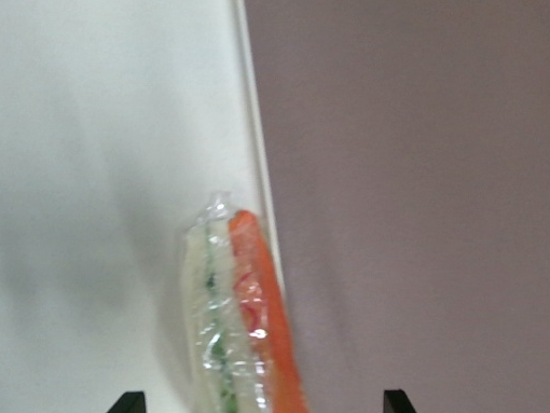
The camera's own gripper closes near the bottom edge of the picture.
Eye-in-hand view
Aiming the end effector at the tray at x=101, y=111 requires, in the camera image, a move up.
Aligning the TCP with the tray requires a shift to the left.
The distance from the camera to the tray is 24.0 cm.
